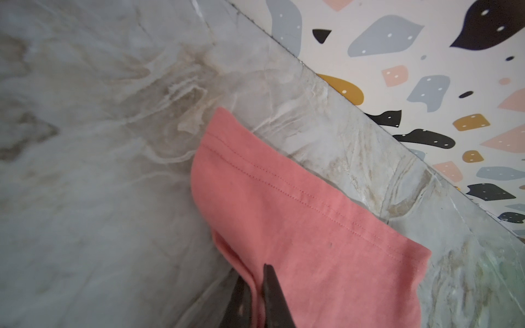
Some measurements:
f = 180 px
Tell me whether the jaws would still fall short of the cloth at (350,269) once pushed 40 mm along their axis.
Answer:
No
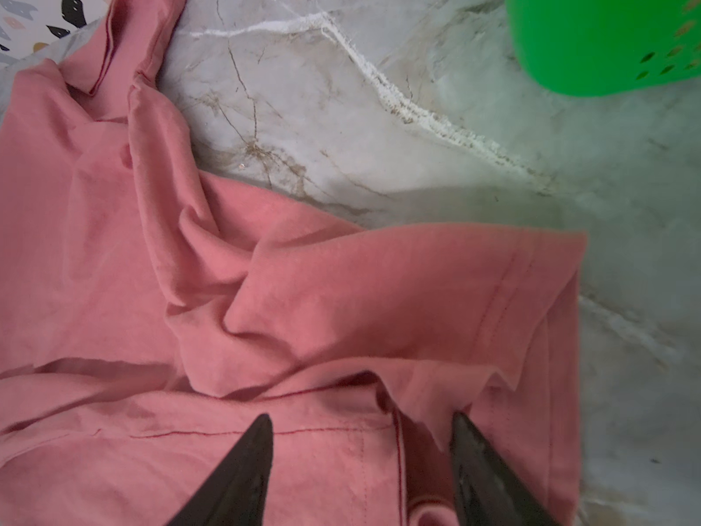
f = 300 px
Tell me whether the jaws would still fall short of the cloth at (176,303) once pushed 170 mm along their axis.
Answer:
No
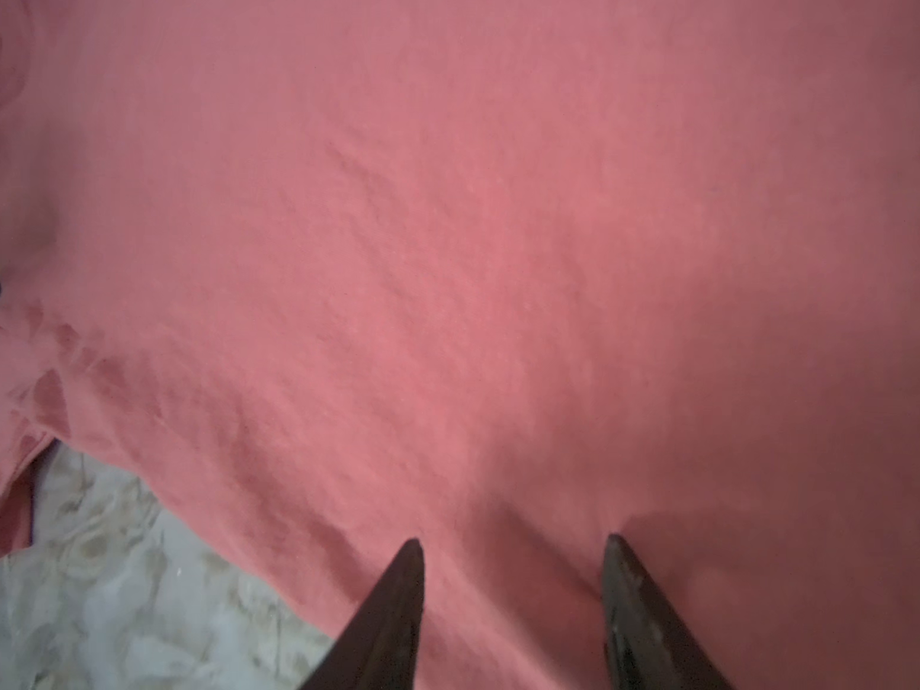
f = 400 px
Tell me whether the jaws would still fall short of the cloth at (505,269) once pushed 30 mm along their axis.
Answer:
Yes
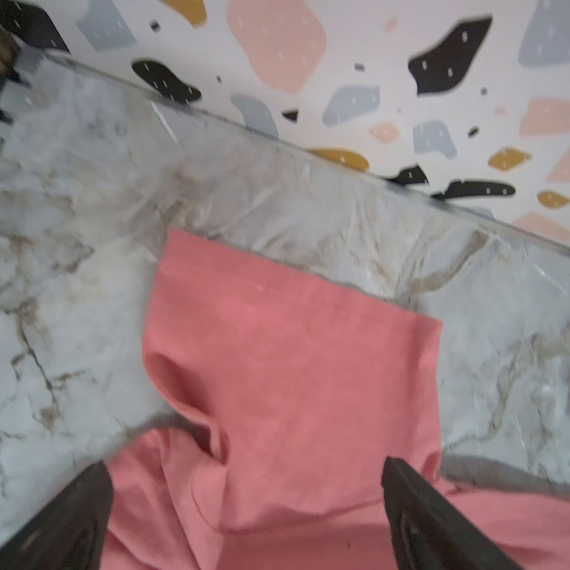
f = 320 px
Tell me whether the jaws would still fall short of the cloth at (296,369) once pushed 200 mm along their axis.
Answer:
No
